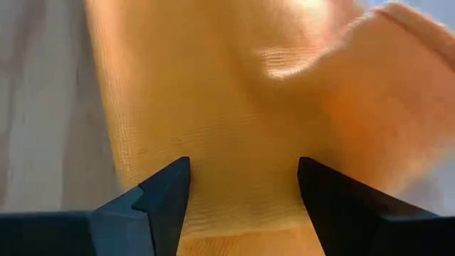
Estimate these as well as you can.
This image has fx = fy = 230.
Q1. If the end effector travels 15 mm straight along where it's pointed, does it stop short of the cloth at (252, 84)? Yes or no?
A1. yes

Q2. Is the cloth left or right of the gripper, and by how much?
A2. 3 mm to the right

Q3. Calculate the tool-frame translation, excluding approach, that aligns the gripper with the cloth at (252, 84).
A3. 3 mm to the right, 33 mm up

